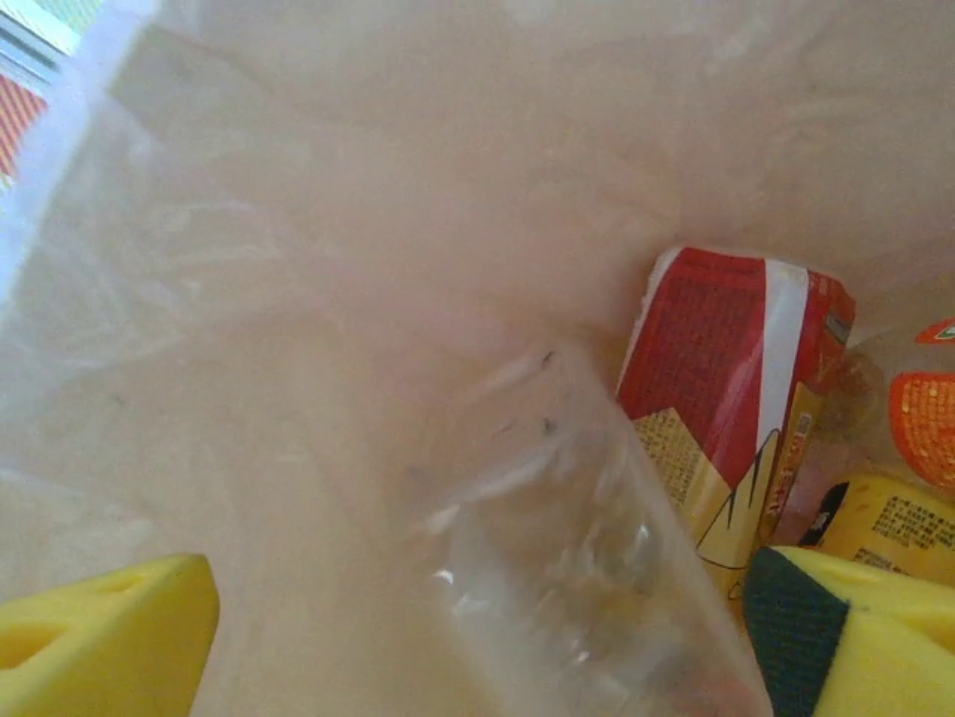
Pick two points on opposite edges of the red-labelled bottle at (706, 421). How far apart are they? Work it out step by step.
True size ≈ 6.5 cm
Opposite edges: (618, 392), (803, 454)
Apparent size = √((803 - 618)² + (454 - 392)²) = 195 px
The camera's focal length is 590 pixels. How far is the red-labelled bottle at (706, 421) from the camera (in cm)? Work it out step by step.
Distance = focal length · true size / apparent size = 590 · 6.5 / 195 = 19.7 cm
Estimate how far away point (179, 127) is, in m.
0.100
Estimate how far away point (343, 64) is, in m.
0.110
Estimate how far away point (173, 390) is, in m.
0.108
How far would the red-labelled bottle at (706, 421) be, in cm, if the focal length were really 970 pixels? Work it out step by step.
Distance = focal length · true size / apparent size = 970 · 6.5 / 195 = 32.3 cm
